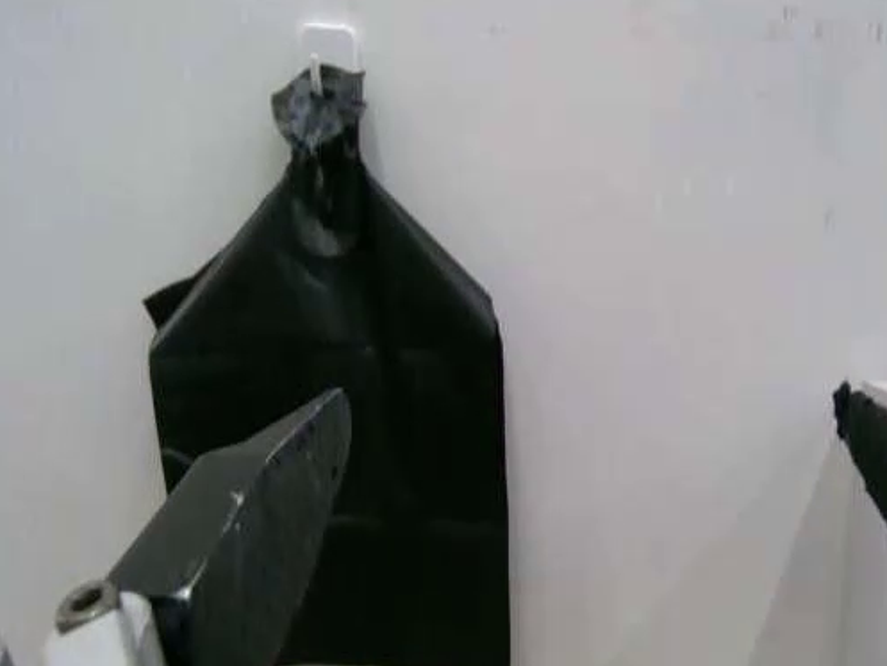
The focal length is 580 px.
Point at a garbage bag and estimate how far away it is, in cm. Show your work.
Pixel: (332, 291)
Edge pixels: (152, 379), (502, 368)
Apparent size = √((502 - 152)² + (379 - 368)²) = 350 px
True size ≈ 29.5 cm
Depth = focal length · true size / apparent size = 580 · 29.5 / 350 = 48.9 cm
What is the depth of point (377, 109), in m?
0.50
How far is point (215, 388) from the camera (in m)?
0.49
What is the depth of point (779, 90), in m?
0.51
